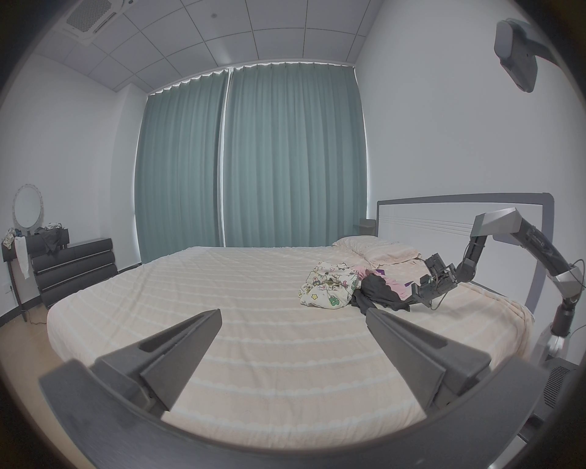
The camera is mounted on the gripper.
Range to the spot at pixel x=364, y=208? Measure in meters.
1.857 meters
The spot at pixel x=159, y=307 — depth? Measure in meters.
0.475 meters
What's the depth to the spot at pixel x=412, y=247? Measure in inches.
38.2 inches
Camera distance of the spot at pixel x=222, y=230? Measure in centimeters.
185.9 centimeters
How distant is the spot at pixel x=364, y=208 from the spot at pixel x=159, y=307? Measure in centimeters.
207.2 centimeters
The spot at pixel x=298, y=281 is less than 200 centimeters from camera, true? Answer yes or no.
yes
